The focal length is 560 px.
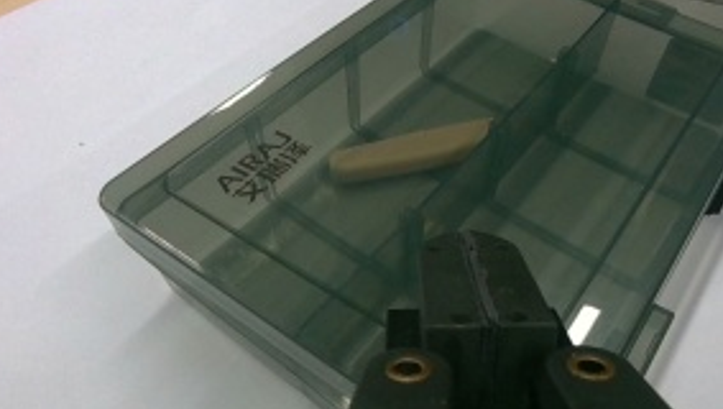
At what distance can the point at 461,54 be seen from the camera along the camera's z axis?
0.263 metres

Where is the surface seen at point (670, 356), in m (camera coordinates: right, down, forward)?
(0.099, 0.048, 0.165)

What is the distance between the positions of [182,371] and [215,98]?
127mm

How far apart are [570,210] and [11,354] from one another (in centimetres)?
19.3

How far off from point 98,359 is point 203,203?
0.188 ft

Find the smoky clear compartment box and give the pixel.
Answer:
(453,152)

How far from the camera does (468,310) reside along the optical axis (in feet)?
0.273

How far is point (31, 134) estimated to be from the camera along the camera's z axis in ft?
0.796

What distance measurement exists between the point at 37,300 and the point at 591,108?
0.222 meters

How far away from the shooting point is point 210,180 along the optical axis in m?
0.183

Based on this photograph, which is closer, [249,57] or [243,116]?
[243,116]

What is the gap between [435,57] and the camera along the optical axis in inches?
10.13

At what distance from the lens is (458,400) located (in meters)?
0.079

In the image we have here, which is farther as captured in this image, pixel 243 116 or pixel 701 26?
pixel 701 26

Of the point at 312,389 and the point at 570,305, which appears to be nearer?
the point at 312,389

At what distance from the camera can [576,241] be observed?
0.633 feet

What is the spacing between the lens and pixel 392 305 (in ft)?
0.593

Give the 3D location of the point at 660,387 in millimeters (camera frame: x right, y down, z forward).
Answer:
(92, 56, 159)
